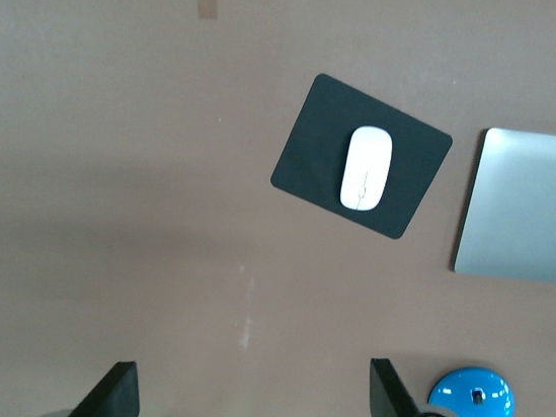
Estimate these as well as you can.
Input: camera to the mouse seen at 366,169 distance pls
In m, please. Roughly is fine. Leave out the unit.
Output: 0.53
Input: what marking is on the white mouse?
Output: a thin, dark, crack-like line
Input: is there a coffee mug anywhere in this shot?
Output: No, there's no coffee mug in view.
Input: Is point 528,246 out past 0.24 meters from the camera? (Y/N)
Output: Y
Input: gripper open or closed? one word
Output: Open
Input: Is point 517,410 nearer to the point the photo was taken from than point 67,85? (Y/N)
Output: N
